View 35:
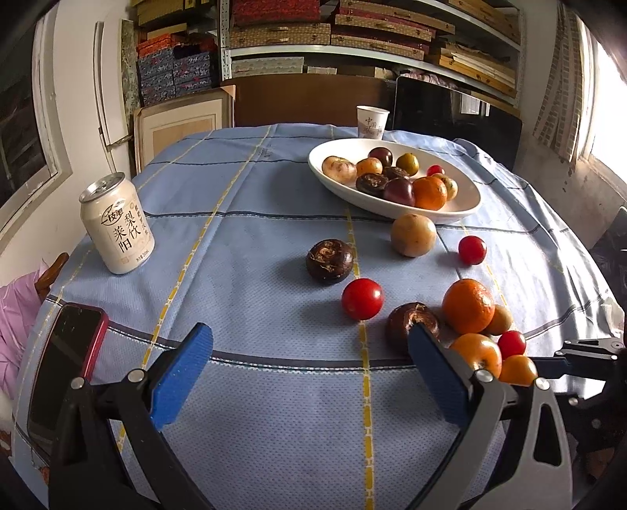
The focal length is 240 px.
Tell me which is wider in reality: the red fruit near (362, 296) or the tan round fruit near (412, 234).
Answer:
The tan round fruit.
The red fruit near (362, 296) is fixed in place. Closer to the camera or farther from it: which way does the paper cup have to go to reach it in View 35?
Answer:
Closer.
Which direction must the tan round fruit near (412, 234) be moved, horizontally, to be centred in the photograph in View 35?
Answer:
Left.
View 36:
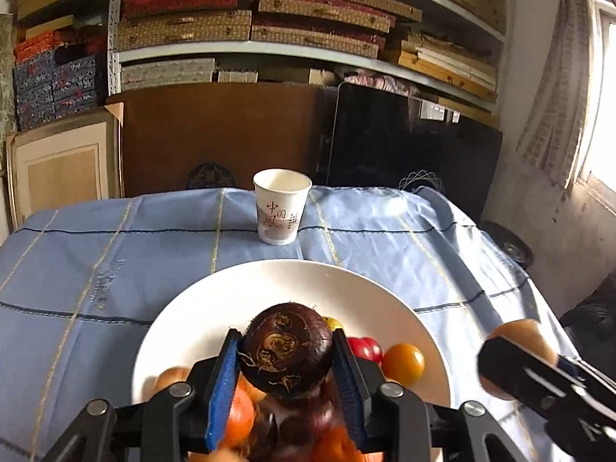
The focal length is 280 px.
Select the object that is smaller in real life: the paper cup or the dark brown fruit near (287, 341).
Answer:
The dark brown fruit.
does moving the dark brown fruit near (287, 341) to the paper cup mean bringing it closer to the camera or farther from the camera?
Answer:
Farther.
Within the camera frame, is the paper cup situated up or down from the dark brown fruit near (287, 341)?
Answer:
Up.
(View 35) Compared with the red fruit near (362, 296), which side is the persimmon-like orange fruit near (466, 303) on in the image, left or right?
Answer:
Right.
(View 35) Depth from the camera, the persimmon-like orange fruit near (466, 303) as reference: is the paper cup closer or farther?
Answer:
Farther.
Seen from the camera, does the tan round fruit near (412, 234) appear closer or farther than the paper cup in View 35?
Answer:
Closer.
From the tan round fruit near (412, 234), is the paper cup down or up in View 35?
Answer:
Up.
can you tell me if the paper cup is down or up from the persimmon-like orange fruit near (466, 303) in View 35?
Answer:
Up.
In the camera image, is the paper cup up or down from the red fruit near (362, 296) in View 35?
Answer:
Up.
